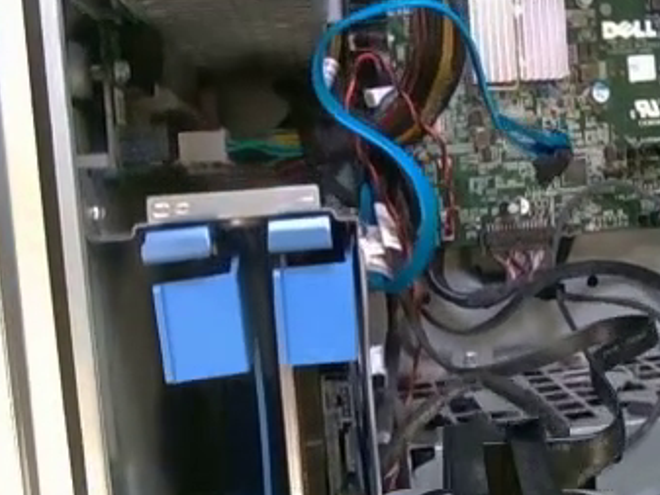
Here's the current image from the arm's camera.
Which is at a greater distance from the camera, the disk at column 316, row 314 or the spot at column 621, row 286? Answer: the spot at column 621, row 286
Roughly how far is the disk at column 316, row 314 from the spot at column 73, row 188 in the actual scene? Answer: approximately 6.7 cm
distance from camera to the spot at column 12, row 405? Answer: approximately 35.9 cm
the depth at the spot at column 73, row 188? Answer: approximately 19.4 cm
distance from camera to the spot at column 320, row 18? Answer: approximately 23.4 cm
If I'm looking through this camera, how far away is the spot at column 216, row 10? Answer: approximately 21.5 cm
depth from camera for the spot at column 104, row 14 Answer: approximately 21.0 cm
